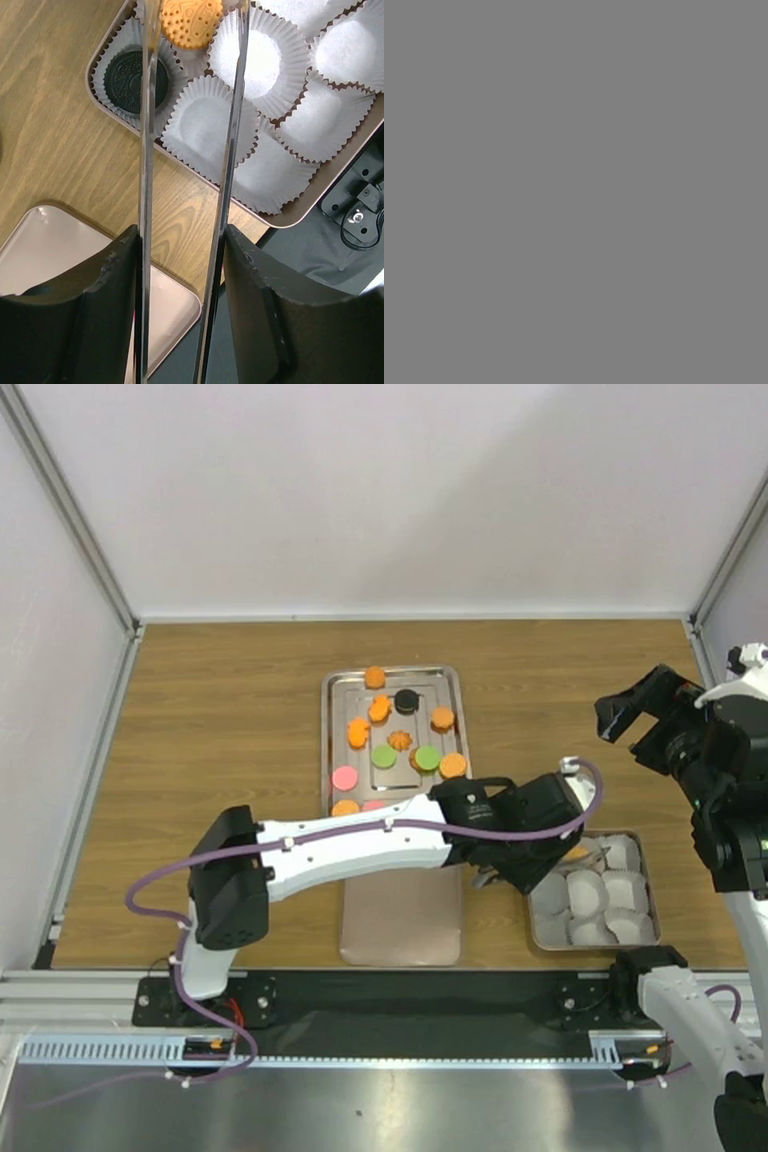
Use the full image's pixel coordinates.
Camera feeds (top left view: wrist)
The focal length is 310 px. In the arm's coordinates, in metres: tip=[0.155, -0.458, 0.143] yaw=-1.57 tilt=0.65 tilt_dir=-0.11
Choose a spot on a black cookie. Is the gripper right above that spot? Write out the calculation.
Black cookie: at (130, 80)
Where the gripper would land: (170, 180)
Gap right in the picture ≈ -0.030 m
Gap up in the picture ≈ 0.081 m
Picture right, in the arm's axes = (cos(yaw), sin(yaw)) = (cos(-1.57), sin(-1.57)) = (0.001, -1.000)
Picture up, in the arm's axes = (-sin(yaw), cos(yaw)) = (1.000, 0.001)
Move = gap right × picture right + gap up × picture up = -0.030 × (0.001, -1.000) + 0.081 × (1.000, 0.001) = (0.081, 0.030) m
Goal = tip + move = (0.155, -0.458) + (0.081, 0.030) = (0.236, -0.428) m
Distance to move = √(0.081² + 0.030²) = 0.086 m
Lined up (within 0.02 m)? 0.086 ≥ 0.02, so no
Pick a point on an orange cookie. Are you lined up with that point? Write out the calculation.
Orange cookie: at (190, 19)
Where the gripper would land: (170, 180)
Gap right in the picture ≈ 0.016 m
Gap up in the picture ≈ 0.124 m
Picture right, in the arm's axes = (cos(yaw), sin(yaw)) = (cos(-1.57), sin(-1.57)) = (0.001, -1.000)
Picture up, in the arm's axes = (-sin(yaw), cos(yaw)) = (1.000, 0.001)
Move = gap right × picture right + gap up × picture up = 0.016 × (0.001, -1.000) + 0.124 × (1.000, 0.001) = (0.124, -0.016) m
Goal = tip + move = (0.155, -0.458) + (0.124, -0.016) = (0.279, -0.474) m
Distance to move = √(0.124² + (-0.016)²) = 0.125 m
Lined up (within 0.02 m)? 0.125 ≥ 0.02, so no
